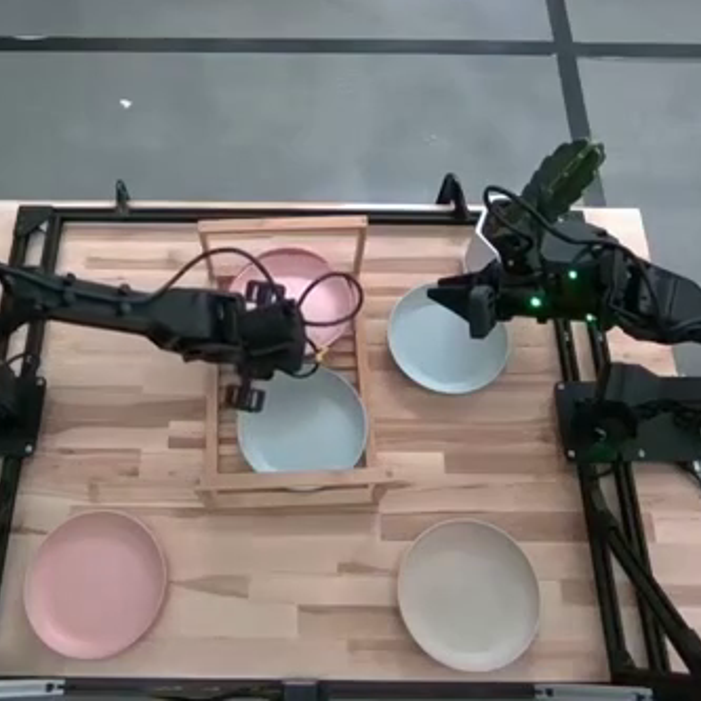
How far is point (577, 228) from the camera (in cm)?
70.8
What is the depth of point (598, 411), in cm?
92.3
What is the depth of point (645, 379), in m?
0.896
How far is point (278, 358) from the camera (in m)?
0.896
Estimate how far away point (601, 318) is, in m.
0.756
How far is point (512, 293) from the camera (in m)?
0.791
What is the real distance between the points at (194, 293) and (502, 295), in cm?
36.4
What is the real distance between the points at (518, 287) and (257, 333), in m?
0.313
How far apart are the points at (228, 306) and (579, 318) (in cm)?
41.0
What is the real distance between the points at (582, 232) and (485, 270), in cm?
16.2
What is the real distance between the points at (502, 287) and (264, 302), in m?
0.319
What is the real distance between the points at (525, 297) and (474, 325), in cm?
7.7
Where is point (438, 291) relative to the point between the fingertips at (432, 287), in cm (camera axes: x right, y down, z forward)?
0.1, 0.7, -3.1
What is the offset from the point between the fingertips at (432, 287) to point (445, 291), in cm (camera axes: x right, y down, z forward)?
0.7, 0.7, -3.9
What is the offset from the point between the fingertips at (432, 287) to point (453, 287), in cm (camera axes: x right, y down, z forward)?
1.5, 0.3, -5.0
